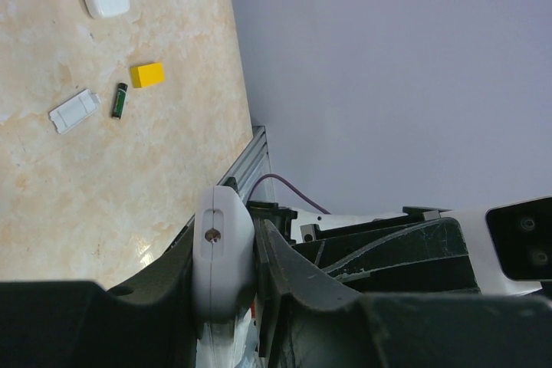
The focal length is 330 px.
please estimate depth for the white cover at (75, 111)
Report lengths in cm. Answer in JSON.
Answer: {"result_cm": 33.8}
please estimate depth for the dark battery at (119, 100)
Report lengths in cm. Answer in JSON.
Answer: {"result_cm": 38.4}
Teleop here, how wide is the white cover at (75, 111) so I can set the jaws (cm)? Answer in JSON.
Answer: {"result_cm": 2.3}
How distant is the white cover at (75, 111) from the dark battery at (119, 100) (cm)? Answer in JSON.
Answer: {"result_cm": 6.0}
